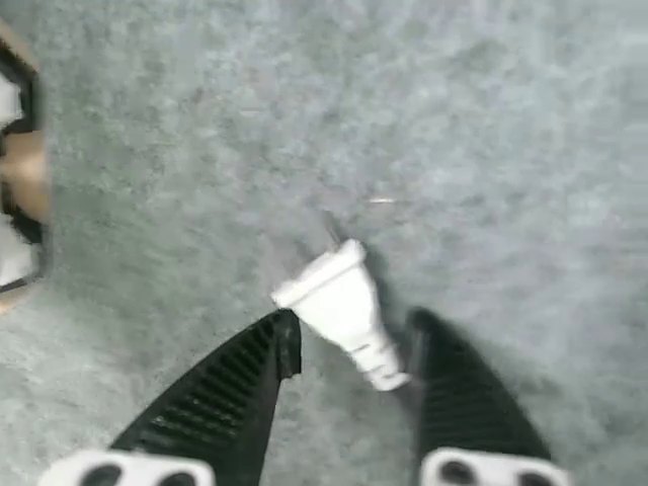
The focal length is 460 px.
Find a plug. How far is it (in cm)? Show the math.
Position in the image: (331, 296)
Endpoints: (310, 263), (400, 385)
Span in the image = √((400 - 310)² + (385 - 263)²) = 152 px
Actual span ≈ 3.9 cm
Depth = focal length · actual span / span in the image = 460 · 3.9 / 152 = 11.8 cm
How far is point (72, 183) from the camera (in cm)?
14.6
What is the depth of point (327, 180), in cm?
11.5
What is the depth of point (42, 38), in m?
0.132
